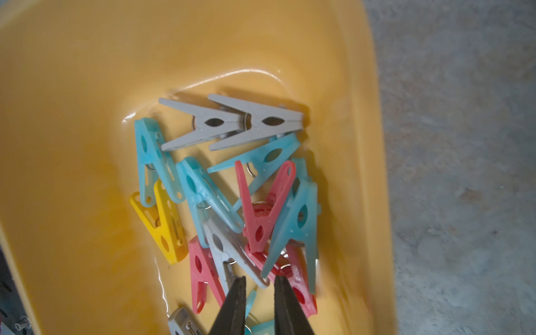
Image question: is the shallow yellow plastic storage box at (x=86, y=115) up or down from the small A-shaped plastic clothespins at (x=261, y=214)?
up
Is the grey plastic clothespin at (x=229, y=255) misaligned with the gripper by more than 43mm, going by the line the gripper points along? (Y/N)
N
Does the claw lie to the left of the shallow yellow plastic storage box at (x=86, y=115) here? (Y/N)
N
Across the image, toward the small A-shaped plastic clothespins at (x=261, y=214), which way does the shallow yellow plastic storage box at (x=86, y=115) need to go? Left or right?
right
